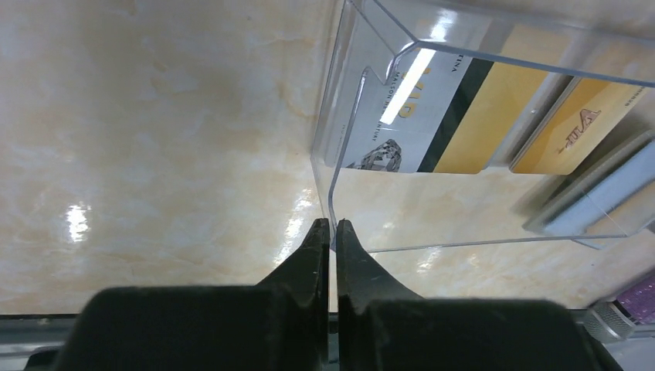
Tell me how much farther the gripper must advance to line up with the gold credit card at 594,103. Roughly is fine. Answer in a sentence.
The forward distance from the fingertips along the gripper's axis to the gold credit card at 594,103 is 8 cm.
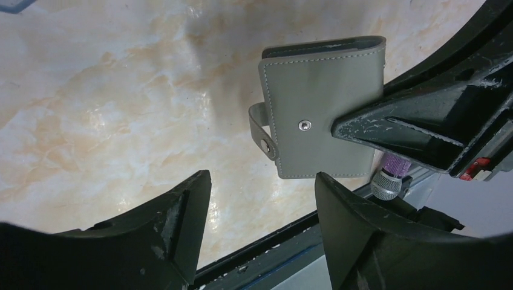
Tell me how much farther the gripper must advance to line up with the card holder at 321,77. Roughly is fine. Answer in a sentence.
The forward distance from the fingertips along the gripper's axis to the card holder at 321,77 is 5 cm.
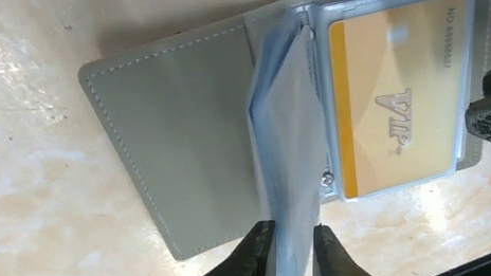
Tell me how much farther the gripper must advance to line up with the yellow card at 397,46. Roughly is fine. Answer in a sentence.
The forward distance from the fingertips along the gripper's axis to the yellow card at 397,46 is 7 cm.
